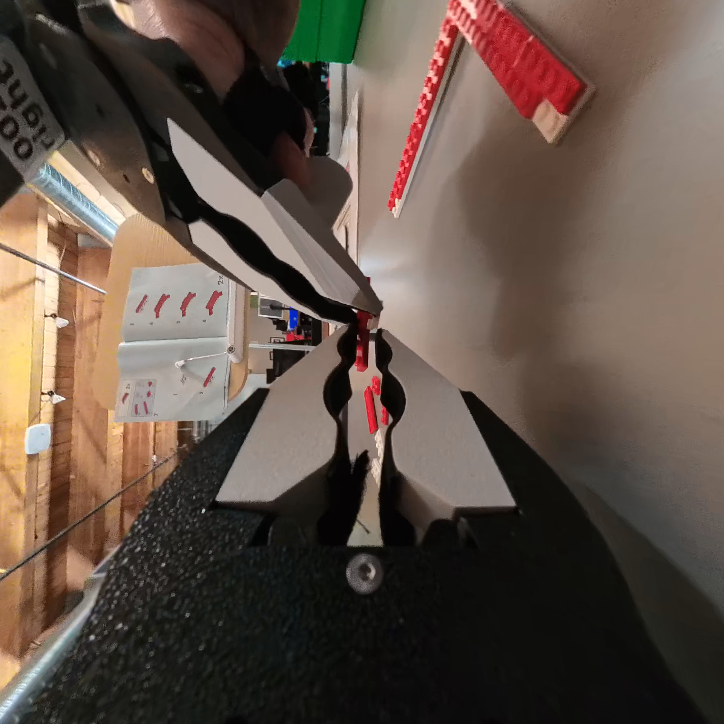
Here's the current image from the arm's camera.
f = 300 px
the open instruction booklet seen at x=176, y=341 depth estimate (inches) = 18.2
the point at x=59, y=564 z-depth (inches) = 140.1
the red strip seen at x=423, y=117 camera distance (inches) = 7.6
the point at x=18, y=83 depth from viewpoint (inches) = 4.5
